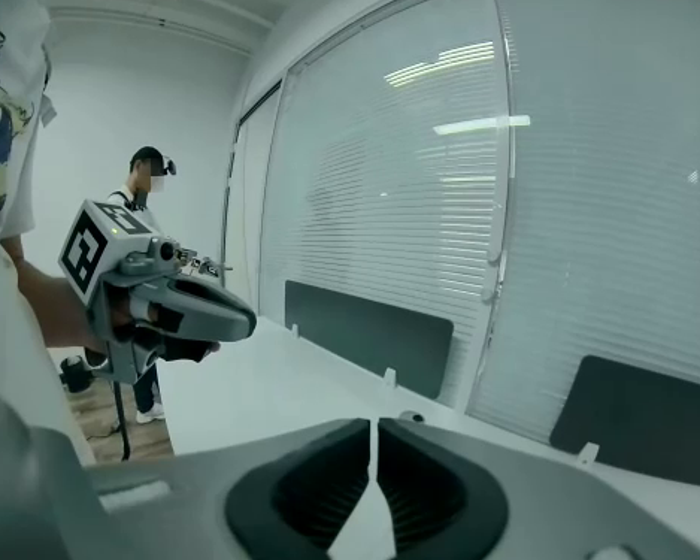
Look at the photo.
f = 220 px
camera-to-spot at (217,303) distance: 6.9 in
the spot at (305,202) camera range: 35.1 in
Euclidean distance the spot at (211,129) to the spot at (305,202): 62.0 in
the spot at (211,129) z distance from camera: 63.7 in
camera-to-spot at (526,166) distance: 15.1 in
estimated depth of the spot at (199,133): 62.9 in
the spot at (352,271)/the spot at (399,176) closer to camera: the spot at (399,176)
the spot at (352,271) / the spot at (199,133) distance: 77.8 in
